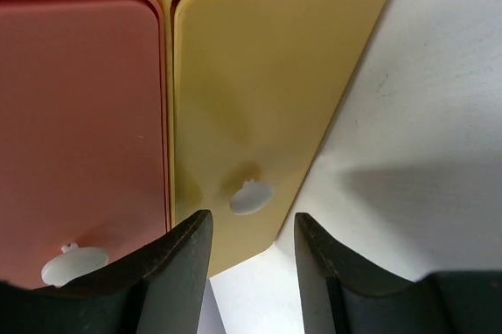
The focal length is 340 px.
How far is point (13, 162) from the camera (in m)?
0.08
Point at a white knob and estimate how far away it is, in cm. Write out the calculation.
Pixel: (250, 197)
Endpoints: (235, 213), (266, 182)
Size in pixels = √((266 - 235)² + (213 - 182)²) = 44 px
Physical size ≈ 2.1 cm
Depth = focal length × physical size / size in pixels = 340 × 2.1 / 44 = 16.2 cm
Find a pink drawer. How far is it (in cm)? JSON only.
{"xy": [73, 119], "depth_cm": 7.8}
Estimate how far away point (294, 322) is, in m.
0.26
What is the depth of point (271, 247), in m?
0.25
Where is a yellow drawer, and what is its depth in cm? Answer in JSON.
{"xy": [252, 75], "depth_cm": 9.9}
